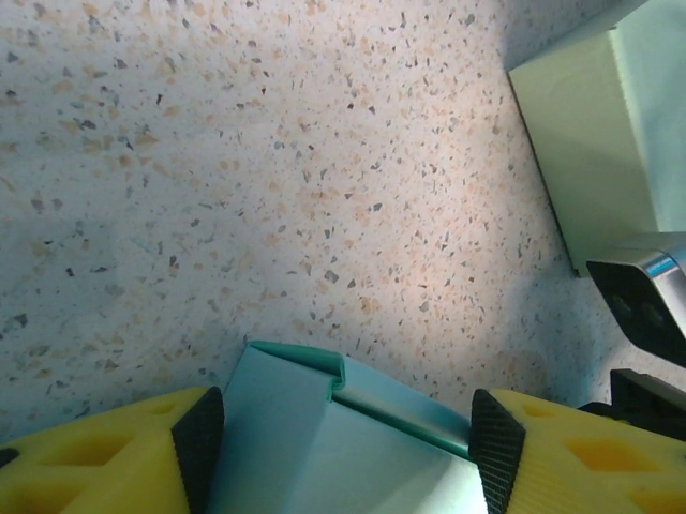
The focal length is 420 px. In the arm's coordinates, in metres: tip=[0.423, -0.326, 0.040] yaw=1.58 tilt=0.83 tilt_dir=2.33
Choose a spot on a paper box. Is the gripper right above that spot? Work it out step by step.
Paper box: pixel (327, 436)
Where the gripper would land: (348, 409)
Error right in the image ≈ -0.015 m
Error up in the image ≈ 0.001 m
Image right, in the arm's axes = (cos(yaw), sin(yaw)) = (cos(1.58), sin(1.58)) = (-0.009, 1.000)
Image up, in the arm's axes = (-sin(yaw), cos(yaw)) = (-1.000, -0.009)
Move = error right * image right + error up * image up = -0.015 * (-0.009, 1.000) + 0.001 * (-1.000, -0.009) = (-0.001, -0.015) m
Target = tip + move = (0.423, -0.326) + (-0.001, -0.015) = (0.422, -0.341) m
Distance to move = sqrt((-0.001)^2 + (-0.015)^2) = 0.015 m
Lined up (within 0.02 m)? 0.015 < 0.02, so yes
